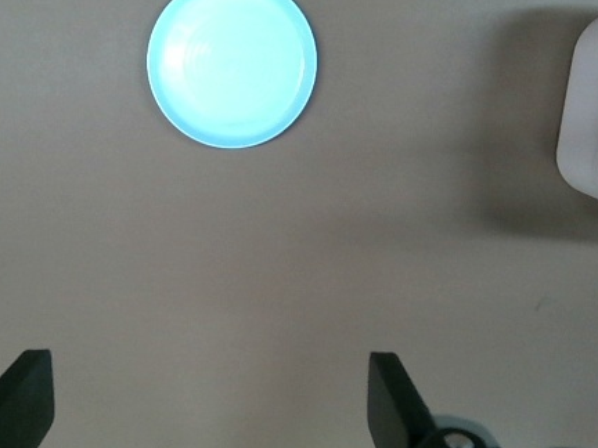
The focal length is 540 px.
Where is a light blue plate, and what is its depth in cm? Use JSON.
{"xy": [231, 53], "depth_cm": 59.4}
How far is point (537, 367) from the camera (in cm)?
64.8
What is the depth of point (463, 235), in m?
0.625
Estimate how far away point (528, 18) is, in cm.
58.1
